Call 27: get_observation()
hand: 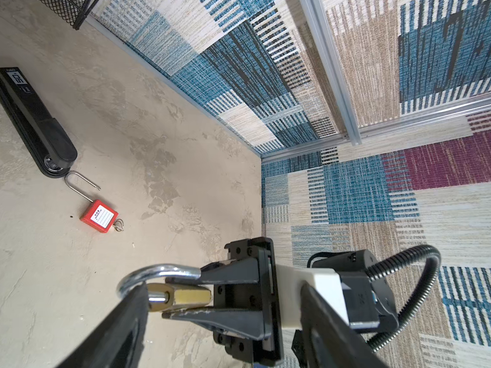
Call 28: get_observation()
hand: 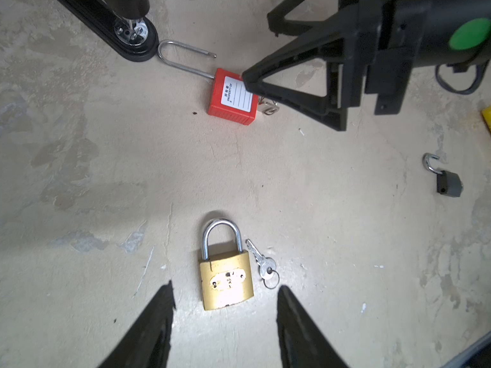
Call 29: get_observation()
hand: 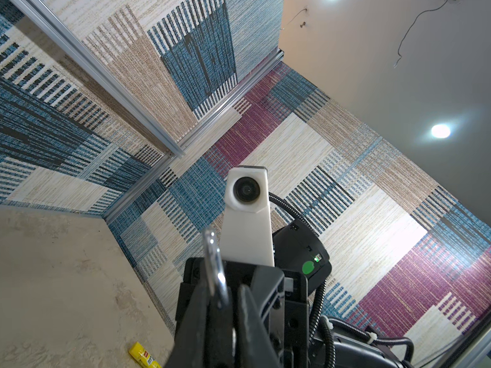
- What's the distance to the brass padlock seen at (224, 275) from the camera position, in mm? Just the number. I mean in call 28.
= 193
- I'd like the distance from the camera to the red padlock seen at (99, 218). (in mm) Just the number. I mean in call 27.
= 350
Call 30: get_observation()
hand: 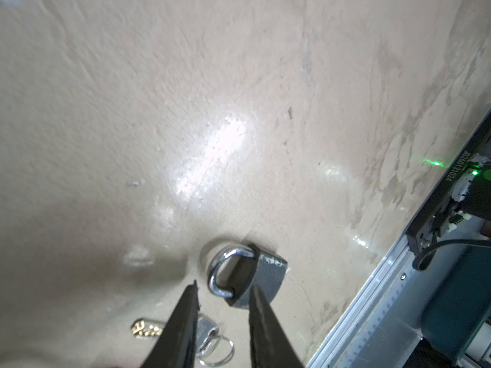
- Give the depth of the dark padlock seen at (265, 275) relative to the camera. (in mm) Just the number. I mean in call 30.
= 118
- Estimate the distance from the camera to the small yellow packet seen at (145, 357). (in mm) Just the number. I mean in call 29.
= 501
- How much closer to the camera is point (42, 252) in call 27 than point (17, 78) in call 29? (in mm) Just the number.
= 50
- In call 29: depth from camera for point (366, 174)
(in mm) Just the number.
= 773
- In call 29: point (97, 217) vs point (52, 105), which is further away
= point (97, 217)
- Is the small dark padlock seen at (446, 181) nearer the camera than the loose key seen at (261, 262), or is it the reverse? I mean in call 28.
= loose key
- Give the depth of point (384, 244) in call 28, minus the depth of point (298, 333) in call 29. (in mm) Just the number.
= 119
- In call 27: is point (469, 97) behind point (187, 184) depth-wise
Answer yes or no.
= Yes
